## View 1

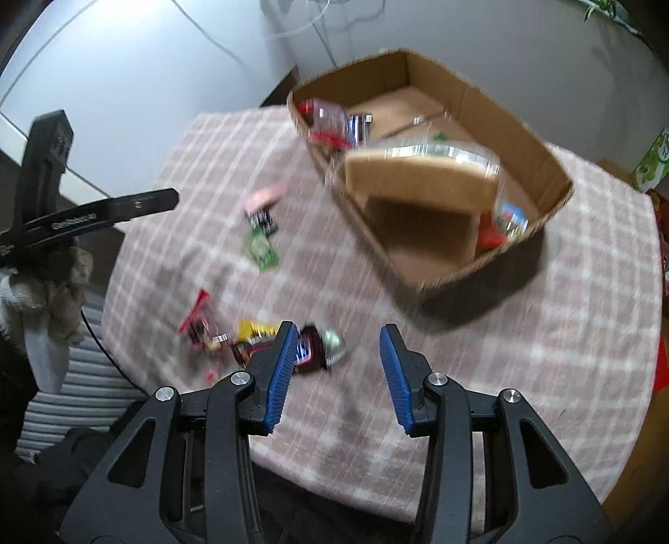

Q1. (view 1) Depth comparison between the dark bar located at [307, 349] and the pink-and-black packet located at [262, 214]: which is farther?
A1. The pink-and-black packet.

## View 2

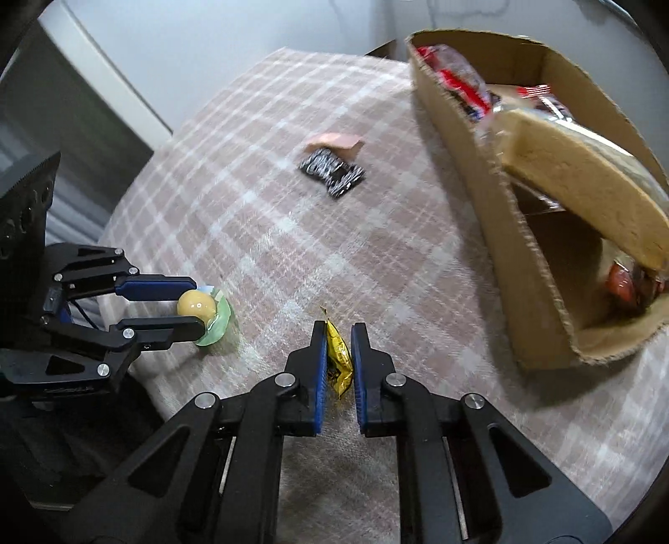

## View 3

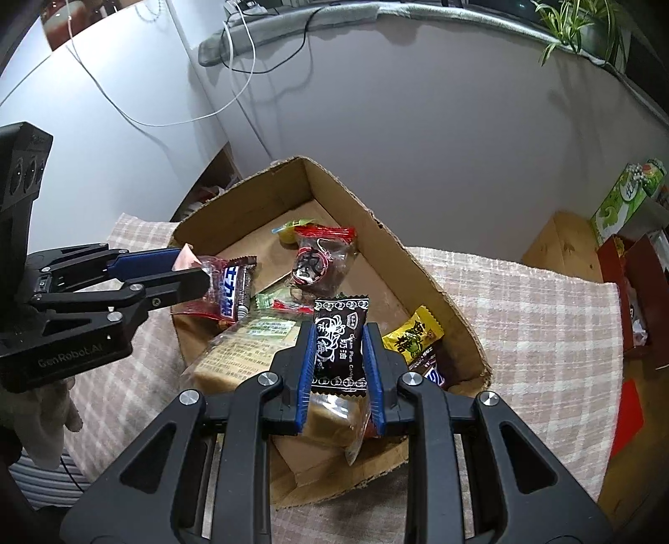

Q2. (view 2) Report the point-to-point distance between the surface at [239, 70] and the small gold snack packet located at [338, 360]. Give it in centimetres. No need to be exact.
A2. ~46 centimetres.

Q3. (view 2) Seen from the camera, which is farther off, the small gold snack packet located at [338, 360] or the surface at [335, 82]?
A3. The surface at [335, 82].

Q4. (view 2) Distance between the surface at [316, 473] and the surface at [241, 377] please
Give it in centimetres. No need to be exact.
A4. ~7 centimetres.

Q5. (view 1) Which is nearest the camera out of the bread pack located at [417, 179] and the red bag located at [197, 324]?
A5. The bread pack.

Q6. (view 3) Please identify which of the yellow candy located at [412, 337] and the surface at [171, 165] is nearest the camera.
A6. The yellow candy located at [412, 337].

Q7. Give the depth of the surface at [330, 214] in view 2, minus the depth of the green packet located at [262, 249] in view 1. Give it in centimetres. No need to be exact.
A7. -8 centimetres.

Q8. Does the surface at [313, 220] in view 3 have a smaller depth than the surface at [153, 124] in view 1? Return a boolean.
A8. True

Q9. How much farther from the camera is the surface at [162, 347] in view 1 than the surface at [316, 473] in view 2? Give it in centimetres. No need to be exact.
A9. 14 centimetres.

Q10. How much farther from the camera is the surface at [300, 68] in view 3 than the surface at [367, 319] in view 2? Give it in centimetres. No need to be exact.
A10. 29 centimetres.

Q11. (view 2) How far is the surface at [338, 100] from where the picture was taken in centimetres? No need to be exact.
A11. ~22 centimetres.

